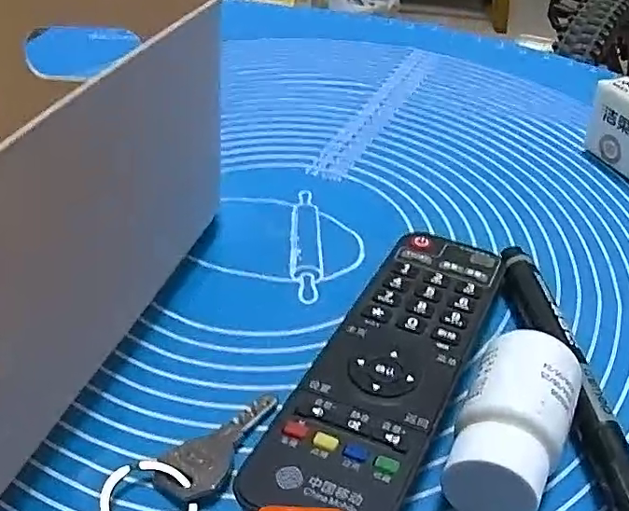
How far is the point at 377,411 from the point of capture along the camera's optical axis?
22.1 centimetres

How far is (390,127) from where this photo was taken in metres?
0.43

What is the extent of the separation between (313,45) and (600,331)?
347mm

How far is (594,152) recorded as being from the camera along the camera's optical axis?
1.329 feet

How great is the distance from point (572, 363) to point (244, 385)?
0.12m

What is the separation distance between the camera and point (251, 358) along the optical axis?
27.0 cm

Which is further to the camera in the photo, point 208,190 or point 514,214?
point 514,214

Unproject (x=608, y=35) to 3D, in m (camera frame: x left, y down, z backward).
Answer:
(-0.276, -0.222, -0.607)

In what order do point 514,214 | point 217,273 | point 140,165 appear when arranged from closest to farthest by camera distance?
point 140,165 → point 217,273 → point 514,214

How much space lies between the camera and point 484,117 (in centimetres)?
44.6

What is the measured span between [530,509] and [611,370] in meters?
0.10

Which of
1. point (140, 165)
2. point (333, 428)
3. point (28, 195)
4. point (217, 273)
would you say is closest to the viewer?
point (28, 195)

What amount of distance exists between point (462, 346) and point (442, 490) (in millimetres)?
60

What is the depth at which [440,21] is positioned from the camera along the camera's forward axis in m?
1.99

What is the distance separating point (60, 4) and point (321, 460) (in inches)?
10.50

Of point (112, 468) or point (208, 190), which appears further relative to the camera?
point (208, 190)

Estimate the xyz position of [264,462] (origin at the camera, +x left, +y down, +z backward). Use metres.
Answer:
(0.015, 0.062, -0.202)

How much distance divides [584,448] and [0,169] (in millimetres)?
212

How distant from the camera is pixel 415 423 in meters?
0.22

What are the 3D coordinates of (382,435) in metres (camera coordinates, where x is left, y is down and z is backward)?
(-0.021, 0.056, -0.213)

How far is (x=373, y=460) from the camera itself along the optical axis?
0.668 ft

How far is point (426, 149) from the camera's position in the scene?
0.41 meters

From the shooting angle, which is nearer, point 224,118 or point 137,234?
point 137,234
